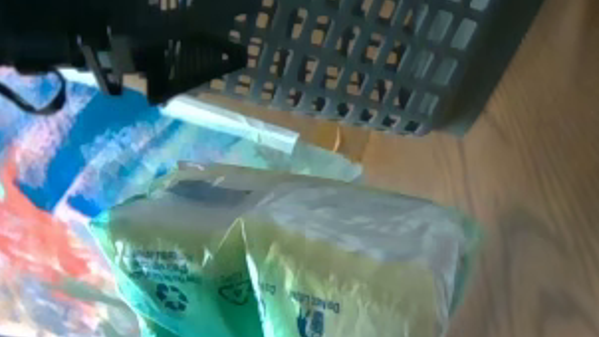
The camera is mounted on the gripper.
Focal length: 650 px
viewer distance to the spot at x=256, y=2 (m) = 0.522
farther from lens, the spot at x=2, y=108 or the spot at x=516, y=163 = spot at x=2, y=108
the spot at x=84, y=147 camera depth (m) = 1.063
shallower of the spot at x=354, y=324 and the spot at x=44, y=167 = spot at x=354, y=324
